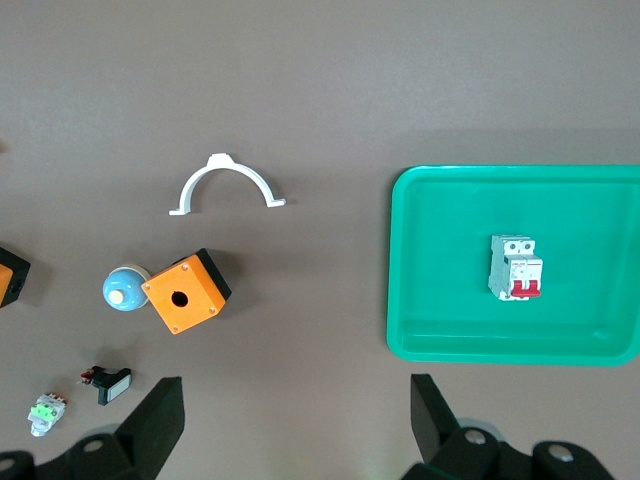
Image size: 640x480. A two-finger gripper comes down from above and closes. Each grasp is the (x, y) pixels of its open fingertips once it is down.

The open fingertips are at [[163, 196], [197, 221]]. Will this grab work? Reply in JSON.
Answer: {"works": false, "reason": "off_balance"}

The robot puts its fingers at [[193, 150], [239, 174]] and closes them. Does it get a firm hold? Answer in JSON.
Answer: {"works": false, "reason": "finger_hits_object"}

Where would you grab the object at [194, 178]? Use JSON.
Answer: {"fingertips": [[219, 145], [224, 176]]}

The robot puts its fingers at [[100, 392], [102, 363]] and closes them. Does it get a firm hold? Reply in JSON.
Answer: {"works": true}

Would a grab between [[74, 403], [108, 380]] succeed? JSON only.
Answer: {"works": false, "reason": "finger_hits_object"}

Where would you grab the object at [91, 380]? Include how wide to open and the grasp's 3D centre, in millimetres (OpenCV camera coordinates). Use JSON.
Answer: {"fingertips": [[89, 389], [125, 367]], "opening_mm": 76, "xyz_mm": [-321, 205, 573]}

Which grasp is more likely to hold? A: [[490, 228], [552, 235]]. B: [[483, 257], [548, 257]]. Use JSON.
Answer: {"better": "B", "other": "slips"}

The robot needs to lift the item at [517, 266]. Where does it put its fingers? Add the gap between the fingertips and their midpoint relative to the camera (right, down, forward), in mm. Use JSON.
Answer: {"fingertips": [[514, 234], [515, 302]], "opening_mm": 88, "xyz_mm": [235, 33, 469]}

